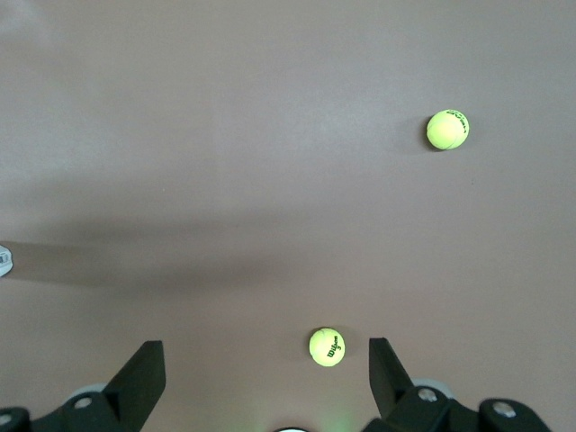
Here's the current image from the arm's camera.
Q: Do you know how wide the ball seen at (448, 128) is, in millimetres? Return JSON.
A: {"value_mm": 64}
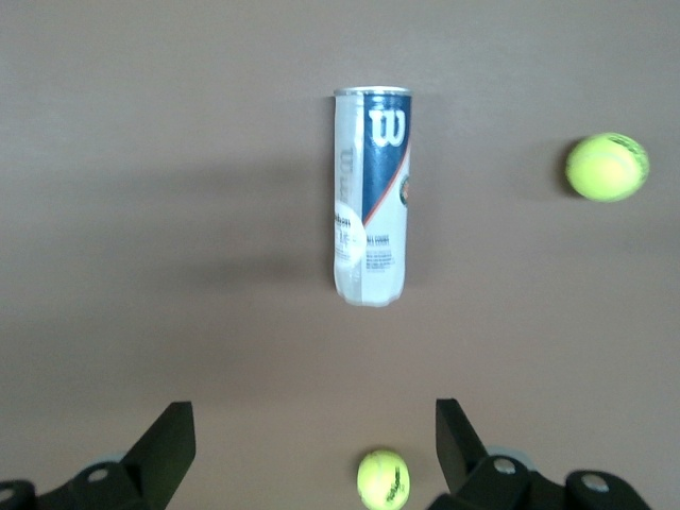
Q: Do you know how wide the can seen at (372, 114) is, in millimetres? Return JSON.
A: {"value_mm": 69}
